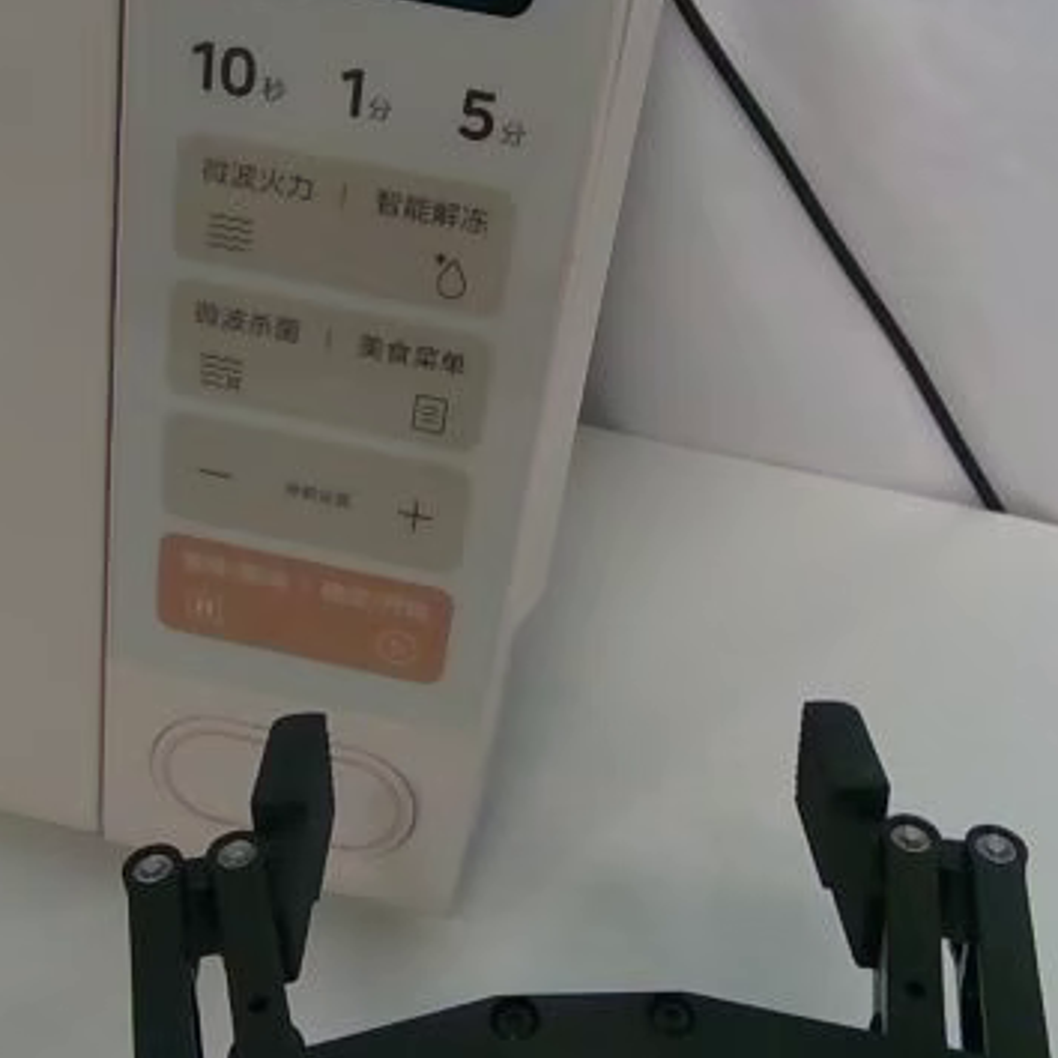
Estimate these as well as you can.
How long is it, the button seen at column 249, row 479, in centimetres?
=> ~5.9 centimetres.
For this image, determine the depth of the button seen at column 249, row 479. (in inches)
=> ~8.9 inches.
